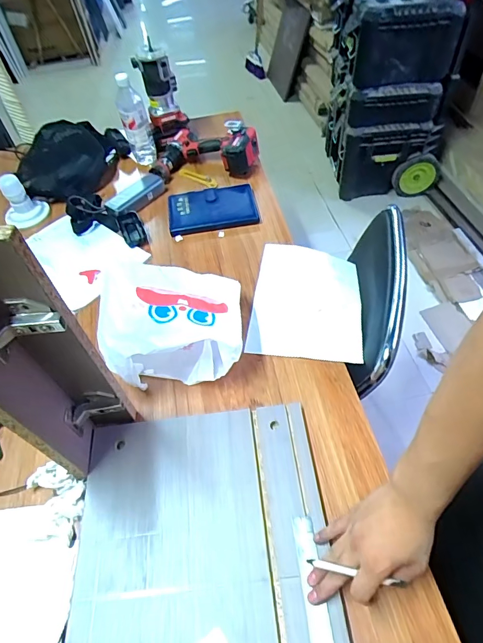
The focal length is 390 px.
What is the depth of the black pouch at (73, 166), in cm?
108.2
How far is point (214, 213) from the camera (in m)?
0.951
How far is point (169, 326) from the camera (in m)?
0.615
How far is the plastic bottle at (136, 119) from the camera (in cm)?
104.0
